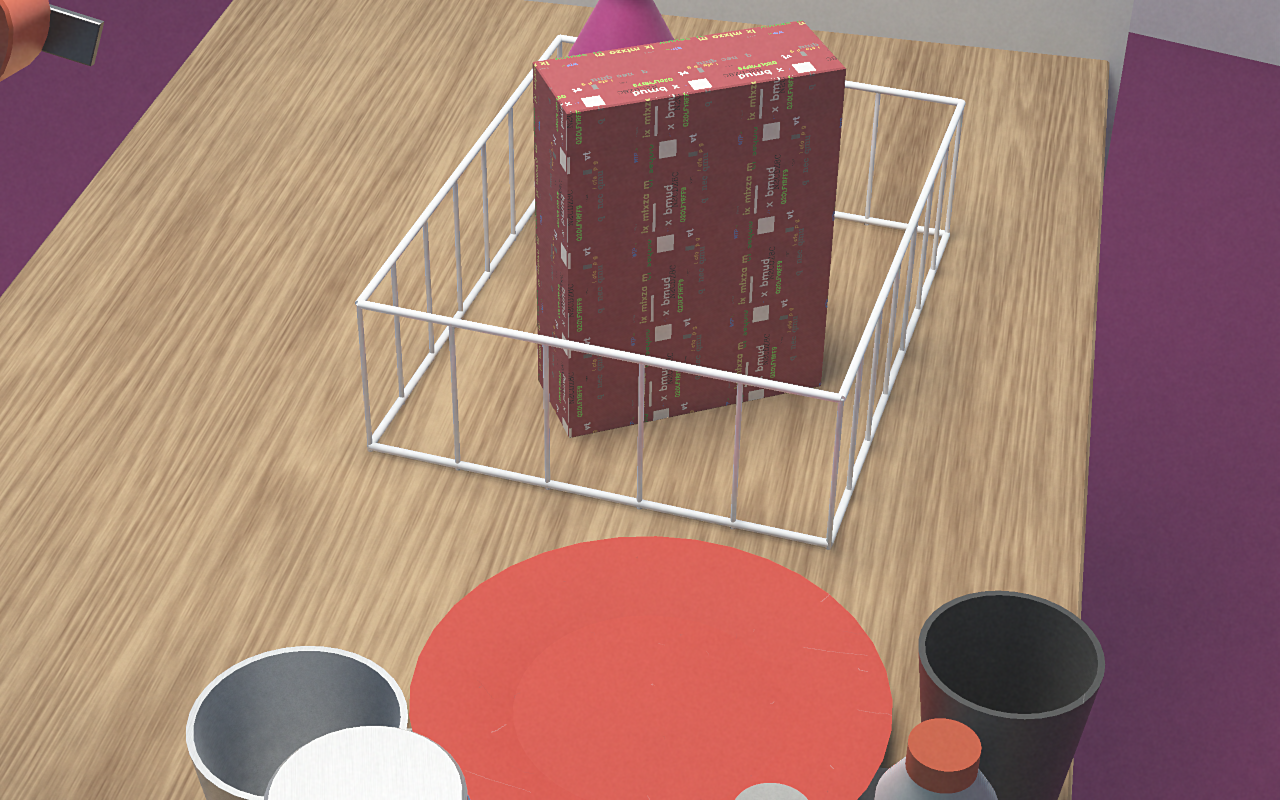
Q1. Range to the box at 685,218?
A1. Somewhere near 116.1 cm.

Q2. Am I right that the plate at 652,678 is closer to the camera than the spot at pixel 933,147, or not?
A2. yes

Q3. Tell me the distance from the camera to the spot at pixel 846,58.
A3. The spot at pixel 846,58 sits about 159.5 cm away.

